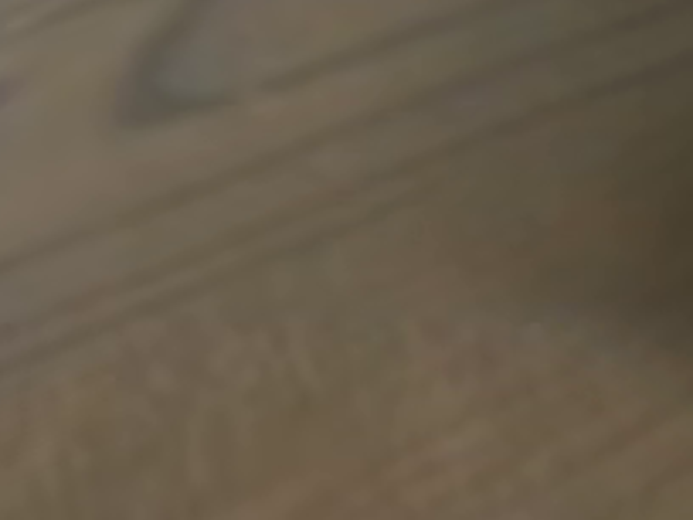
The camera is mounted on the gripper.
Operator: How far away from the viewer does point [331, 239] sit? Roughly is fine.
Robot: 29 centimetres
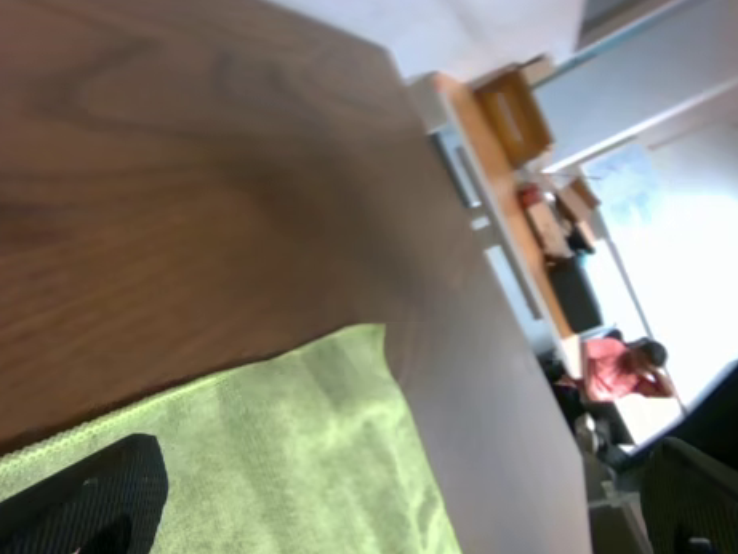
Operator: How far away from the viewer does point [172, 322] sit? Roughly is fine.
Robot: 24 centimetres
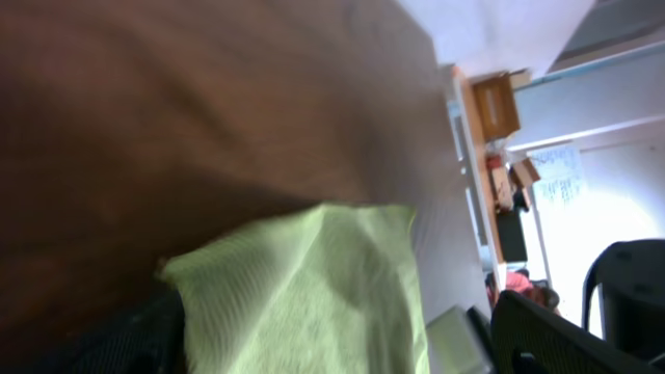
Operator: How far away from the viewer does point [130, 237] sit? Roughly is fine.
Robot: 11 centimetres
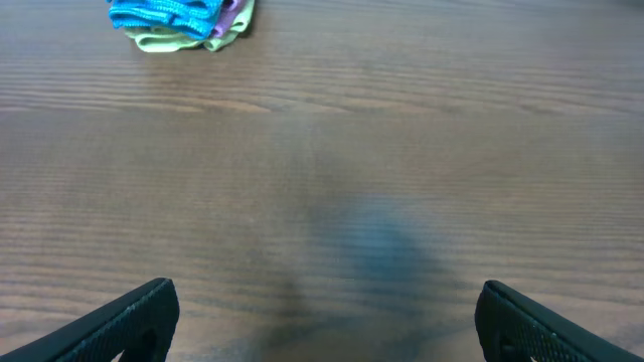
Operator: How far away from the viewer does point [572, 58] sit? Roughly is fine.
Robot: 36 centimetres
